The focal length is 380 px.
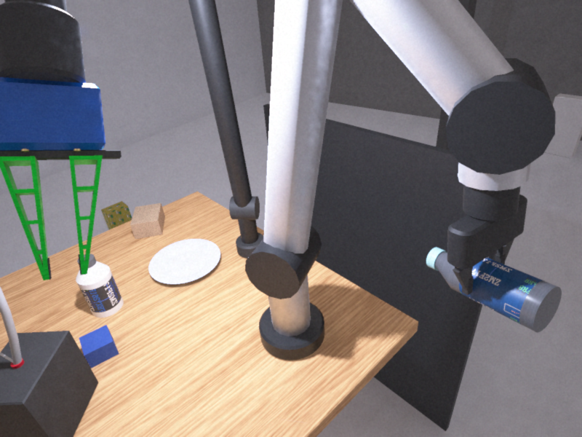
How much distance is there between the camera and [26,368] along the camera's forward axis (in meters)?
0.52

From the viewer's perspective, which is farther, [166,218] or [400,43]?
[166,218]

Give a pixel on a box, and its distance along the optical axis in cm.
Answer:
[148, 221], 98.6 cm

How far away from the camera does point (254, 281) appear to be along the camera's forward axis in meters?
0.59

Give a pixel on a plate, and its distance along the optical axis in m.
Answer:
(184, 261), 0.904 m

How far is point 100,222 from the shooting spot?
2600mm

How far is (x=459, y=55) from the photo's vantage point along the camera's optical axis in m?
0.35

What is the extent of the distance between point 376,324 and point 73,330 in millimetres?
586

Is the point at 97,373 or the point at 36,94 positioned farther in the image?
the point at 97,373

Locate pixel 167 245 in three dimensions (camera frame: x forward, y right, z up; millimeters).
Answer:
(968, -312, -69)

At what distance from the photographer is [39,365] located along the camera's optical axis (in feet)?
1.72

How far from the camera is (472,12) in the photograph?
1.79 metres

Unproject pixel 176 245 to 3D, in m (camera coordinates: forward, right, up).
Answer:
(0.943, -0.282, -0.067)

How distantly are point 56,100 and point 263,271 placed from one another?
35.3 cm

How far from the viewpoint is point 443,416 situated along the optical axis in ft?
4.16

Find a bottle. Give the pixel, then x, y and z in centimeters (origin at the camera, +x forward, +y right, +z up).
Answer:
(100, 289), at (74.1, -36.9, -13.7)

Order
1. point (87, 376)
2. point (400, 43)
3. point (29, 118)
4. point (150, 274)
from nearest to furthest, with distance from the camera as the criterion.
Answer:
point (29, 118) < point (400, 43) < point (87, 376) < point (150, 274)

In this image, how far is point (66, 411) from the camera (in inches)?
22.04

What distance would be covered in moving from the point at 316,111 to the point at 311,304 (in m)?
0.40

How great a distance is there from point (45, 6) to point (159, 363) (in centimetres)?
57.0
